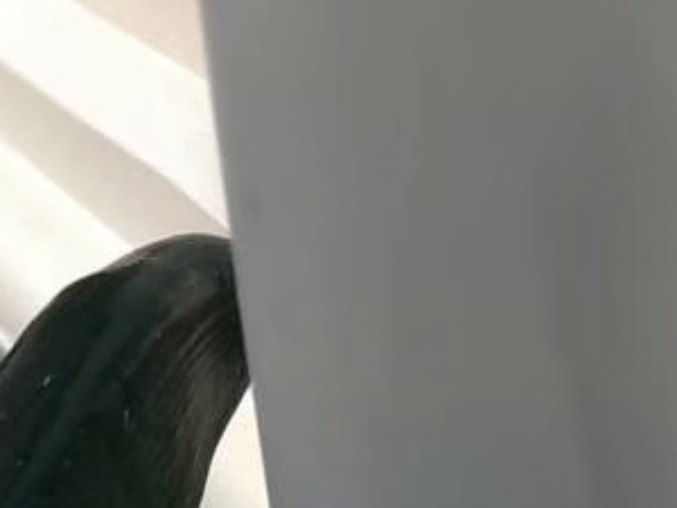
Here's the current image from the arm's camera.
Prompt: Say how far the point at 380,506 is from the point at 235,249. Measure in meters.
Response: 0.024 m

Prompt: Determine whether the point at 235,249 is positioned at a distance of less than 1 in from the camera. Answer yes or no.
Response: No

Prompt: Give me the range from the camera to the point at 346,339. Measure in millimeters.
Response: 68 mm

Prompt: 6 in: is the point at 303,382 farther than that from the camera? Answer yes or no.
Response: No

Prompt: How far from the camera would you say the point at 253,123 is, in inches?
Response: 2.5 in

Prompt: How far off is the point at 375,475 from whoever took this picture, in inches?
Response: 2.9 in

